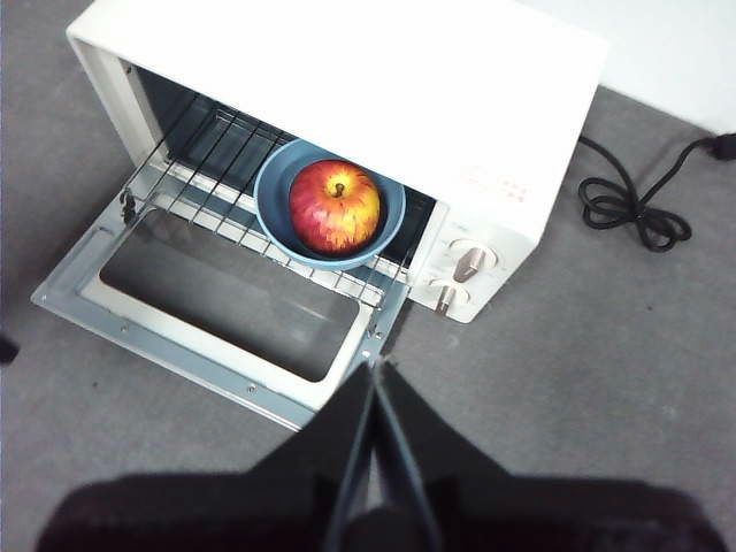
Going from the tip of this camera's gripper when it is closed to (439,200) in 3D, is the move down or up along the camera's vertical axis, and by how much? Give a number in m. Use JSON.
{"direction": "up", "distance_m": 0.075}

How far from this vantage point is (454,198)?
0.339m

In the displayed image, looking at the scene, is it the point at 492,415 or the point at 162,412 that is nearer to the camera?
the point at 162,412

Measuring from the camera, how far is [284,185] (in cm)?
43.0

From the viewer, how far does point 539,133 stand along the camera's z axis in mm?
368

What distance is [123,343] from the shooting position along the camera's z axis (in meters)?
0.436

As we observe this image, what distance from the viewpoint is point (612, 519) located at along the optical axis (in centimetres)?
5.3

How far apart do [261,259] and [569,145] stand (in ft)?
1.016

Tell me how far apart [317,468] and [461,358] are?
0.445m

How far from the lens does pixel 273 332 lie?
49.9 cm

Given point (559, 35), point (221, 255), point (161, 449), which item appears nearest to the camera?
point (559, 35)

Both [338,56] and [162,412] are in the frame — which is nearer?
[338,56]

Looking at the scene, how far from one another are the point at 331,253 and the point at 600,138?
41.9cm

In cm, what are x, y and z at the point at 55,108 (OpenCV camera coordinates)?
(-35.0, -18.1, 56.7)

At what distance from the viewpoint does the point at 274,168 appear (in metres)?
0.417

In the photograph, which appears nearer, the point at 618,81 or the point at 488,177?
the point at 488,177

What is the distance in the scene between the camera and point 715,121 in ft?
2.141

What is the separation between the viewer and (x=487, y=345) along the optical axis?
20.45 inches

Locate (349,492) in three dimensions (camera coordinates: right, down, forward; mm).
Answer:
(-5, 36, 85)

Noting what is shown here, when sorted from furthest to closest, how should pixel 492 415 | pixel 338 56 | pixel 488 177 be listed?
pixel 492 415
pixel 338 56
pixel 488 177

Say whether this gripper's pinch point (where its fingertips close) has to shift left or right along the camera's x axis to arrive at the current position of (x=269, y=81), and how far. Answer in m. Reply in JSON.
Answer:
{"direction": "left", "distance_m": 0.073}

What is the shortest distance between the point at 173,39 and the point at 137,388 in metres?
0.292

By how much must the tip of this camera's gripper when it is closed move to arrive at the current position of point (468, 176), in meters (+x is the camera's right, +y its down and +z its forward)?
(0.061, -0.091, 0.211)

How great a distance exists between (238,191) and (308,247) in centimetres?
13.3

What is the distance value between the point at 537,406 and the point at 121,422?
378mm

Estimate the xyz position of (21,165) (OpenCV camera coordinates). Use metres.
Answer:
(-0.366, -0.113, 0.535)

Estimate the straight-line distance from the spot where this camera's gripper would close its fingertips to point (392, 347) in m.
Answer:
0.377
